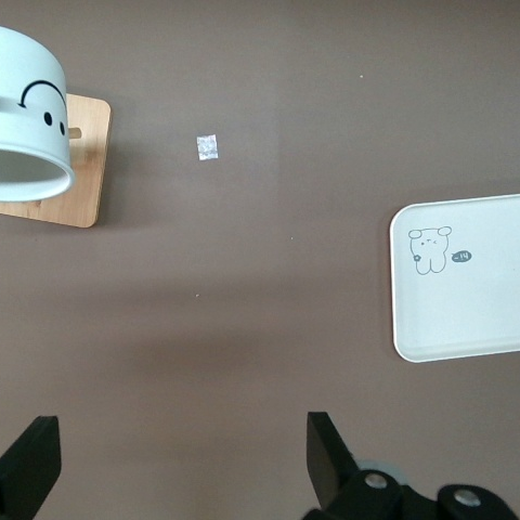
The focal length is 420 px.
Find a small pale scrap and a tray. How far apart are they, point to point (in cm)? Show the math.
Small pale scrap: at (207, 151), depth ≈ 54.2 cm
Tray: at (472, 259), depth ≈ 57.2 cm
Offset in the image plane ≈ 39.0 cm
Depth offset = 57.2 - 54.2 = 3.0 cm
Total distance = sqrt(offset in the image plane^2 + depth offset^2) = sqrt(39.0^2 + 3.0^2) = 39.1 cm
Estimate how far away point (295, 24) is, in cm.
52.4
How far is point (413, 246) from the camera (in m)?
0.57
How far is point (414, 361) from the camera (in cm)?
58.5
